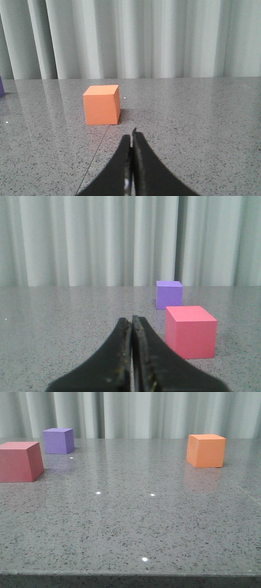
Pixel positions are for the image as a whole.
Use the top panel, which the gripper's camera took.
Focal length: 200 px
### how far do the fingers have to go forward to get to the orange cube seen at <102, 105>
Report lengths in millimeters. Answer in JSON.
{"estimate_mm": 244}

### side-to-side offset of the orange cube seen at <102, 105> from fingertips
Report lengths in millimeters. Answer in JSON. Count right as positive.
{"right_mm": -54}

